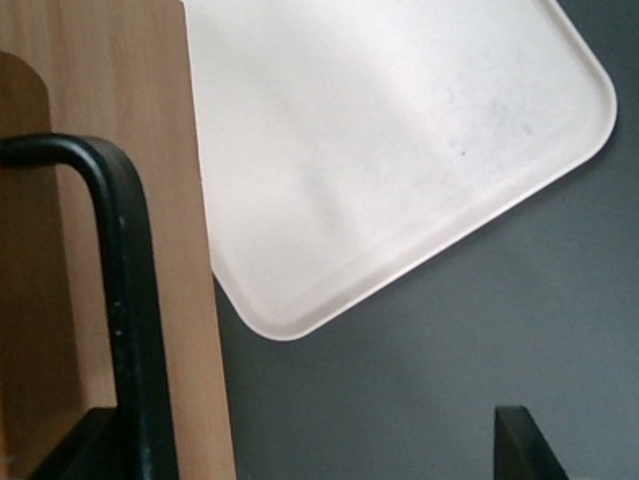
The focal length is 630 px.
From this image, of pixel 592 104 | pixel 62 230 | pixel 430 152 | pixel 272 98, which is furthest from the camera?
pixel 272 98

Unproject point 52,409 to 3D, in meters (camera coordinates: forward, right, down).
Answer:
(0.158, -0.065, 0.041)

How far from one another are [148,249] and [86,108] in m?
0.062

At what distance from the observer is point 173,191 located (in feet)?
0.723

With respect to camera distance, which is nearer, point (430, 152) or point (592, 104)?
point (592, 104)

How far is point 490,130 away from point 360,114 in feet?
0.267

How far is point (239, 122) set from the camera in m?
0.418

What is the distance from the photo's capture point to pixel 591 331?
0.367m

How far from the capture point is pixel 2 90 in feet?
0.494

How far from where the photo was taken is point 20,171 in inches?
6.07

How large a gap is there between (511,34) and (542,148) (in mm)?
70

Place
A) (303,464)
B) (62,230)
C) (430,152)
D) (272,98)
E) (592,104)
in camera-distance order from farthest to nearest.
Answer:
(303,464) > (272,98) > (430,152) > (592,104) > (62,230)

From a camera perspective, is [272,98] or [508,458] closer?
[508,458]

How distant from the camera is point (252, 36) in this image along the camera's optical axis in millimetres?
408

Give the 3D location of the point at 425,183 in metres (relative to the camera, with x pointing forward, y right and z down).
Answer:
(0.385, 0.066, -0.036)

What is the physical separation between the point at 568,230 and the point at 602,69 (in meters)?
0.094

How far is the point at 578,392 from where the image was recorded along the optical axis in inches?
14.71

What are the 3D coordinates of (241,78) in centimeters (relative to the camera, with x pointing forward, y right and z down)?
(41.4, -5.2, -10.8)

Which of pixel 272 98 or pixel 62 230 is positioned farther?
pixel 272 98

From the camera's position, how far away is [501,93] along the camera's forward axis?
0.365m

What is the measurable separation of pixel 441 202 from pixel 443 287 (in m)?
0.053

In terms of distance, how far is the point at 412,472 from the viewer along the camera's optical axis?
412 mm

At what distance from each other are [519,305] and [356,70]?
6.94 inches
